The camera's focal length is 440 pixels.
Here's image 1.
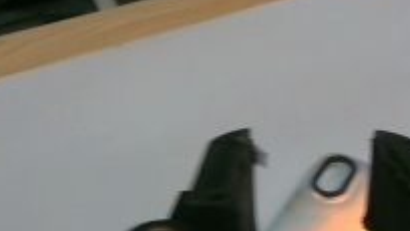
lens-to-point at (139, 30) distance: 0.403 metres
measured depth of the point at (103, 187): 0.249 metres
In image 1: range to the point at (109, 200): 0.242 metres
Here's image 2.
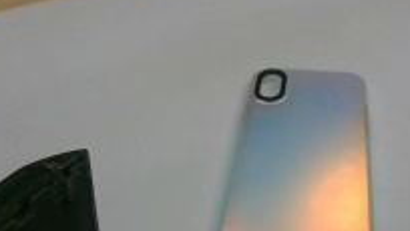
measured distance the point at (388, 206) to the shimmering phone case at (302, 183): 0.047 metres
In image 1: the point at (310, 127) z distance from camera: 0.270 metres
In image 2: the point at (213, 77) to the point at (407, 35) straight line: 0.151 metres
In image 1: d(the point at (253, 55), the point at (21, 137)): 0.167 metres
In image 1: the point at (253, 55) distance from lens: 0.332 metres
